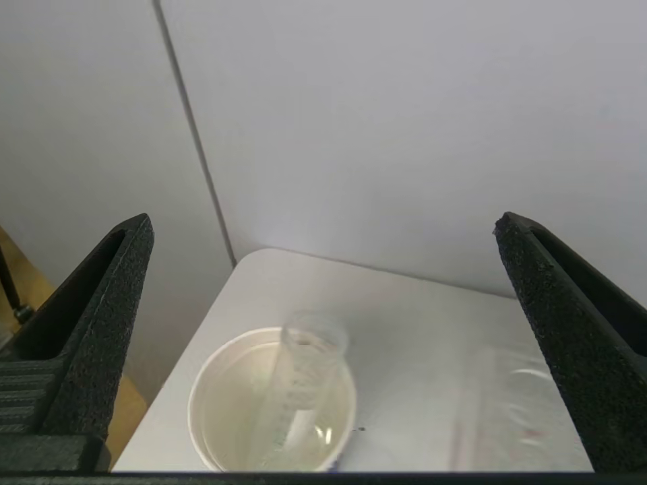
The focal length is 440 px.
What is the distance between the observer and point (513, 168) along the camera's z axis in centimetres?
27.4

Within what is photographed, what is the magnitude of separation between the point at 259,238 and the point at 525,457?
0.863 ft

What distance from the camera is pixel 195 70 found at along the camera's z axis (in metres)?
0.295

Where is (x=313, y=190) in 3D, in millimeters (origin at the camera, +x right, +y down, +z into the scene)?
(-8, -40, 337)

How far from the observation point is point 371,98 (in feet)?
0.883

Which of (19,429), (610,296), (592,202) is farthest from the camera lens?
(592,202)

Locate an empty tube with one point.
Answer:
(304, 377)

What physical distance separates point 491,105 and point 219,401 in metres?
0.221

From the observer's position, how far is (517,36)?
22.3 cm

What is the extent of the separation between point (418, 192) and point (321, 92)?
9.5 cm

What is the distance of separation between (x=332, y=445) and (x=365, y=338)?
0.467 ft

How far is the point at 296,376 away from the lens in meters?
0.233

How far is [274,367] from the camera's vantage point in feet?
0.836

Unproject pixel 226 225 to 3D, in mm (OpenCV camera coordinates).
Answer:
(-93, -16, 407)

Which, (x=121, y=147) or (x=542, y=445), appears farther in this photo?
(x=121, y=147)

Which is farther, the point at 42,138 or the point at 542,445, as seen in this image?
the point at 42,138

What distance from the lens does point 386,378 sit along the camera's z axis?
1.026 ft

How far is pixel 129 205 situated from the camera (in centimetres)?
45.1
